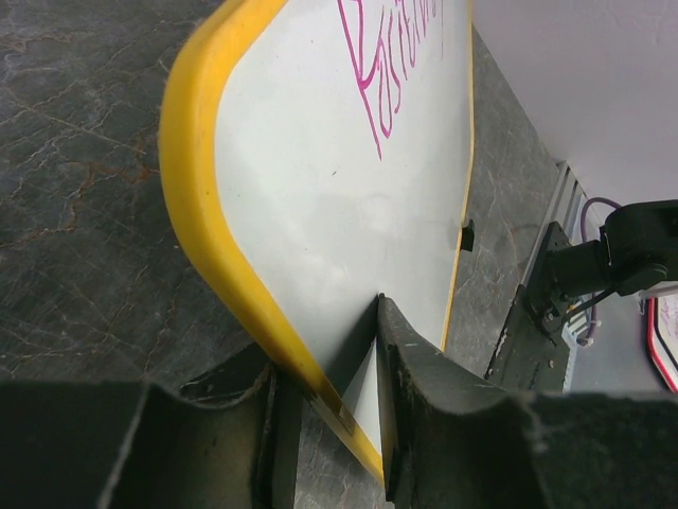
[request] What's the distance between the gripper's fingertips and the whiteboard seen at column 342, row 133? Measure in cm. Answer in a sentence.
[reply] The straight-line distance between the gripper tips and the whiteboard is 6.7 cm.
